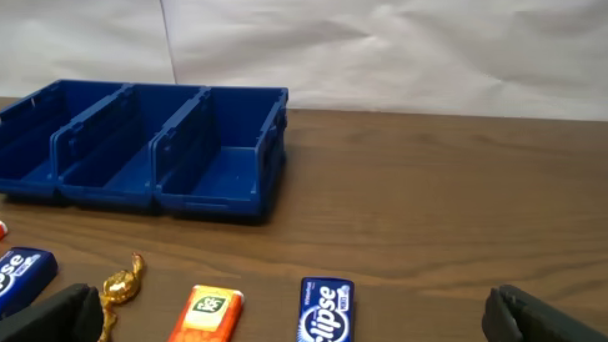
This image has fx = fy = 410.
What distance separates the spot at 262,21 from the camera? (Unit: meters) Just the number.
0.560

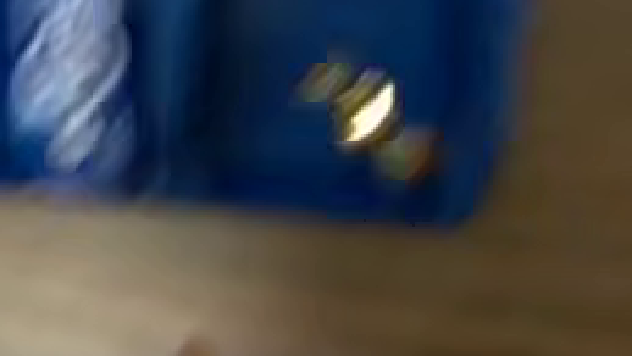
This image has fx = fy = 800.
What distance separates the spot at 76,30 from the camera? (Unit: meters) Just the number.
0.276

